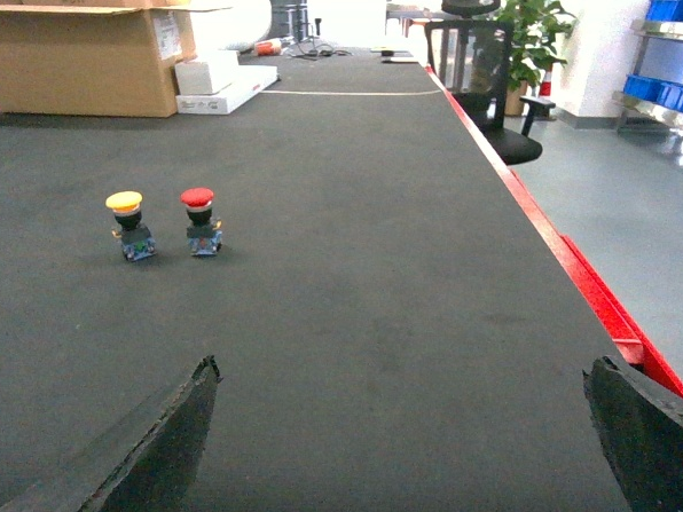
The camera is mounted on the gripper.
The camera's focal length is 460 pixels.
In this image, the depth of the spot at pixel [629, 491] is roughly 84 mm.
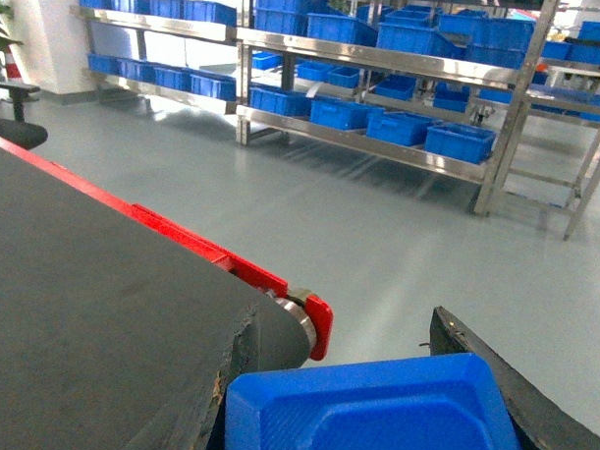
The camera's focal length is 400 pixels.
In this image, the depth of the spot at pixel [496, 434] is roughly 62 mm.
